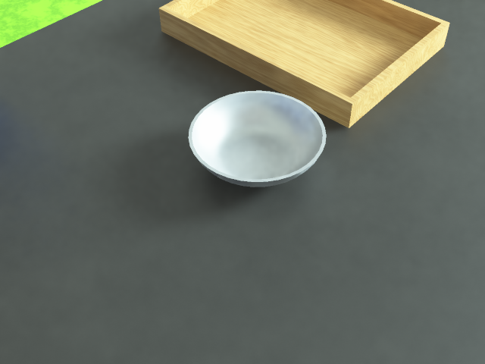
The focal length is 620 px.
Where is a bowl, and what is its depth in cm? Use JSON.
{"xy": [257, 138], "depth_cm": 56.8}
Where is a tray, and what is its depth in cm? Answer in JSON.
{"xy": [313, 46], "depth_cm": 67.3}
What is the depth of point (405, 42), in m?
0.676
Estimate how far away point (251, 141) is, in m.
0.565
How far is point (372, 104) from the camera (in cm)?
59.9
